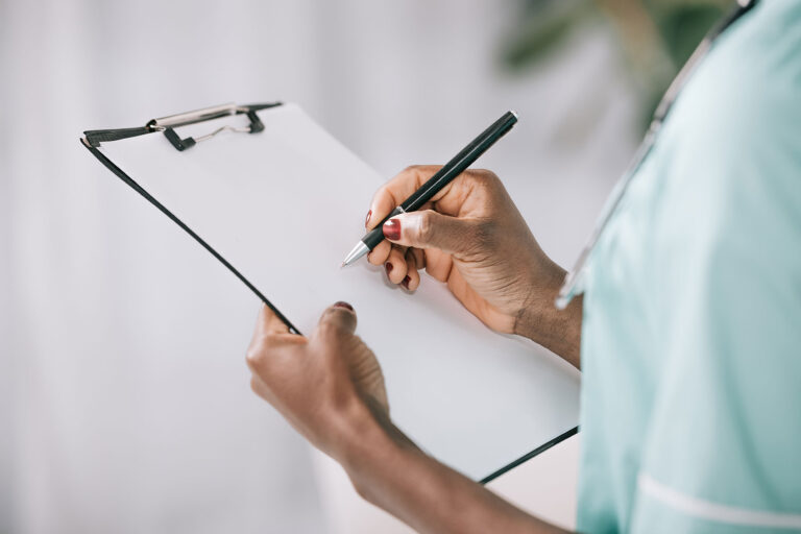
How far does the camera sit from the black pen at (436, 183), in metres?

0.535 metres

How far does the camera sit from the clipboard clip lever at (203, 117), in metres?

0.540 metres

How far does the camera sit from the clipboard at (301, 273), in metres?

0.484 metres

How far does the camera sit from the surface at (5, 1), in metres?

0.722 metres

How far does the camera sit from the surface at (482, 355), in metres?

0.514 metres

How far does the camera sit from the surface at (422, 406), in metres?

0.477 metres

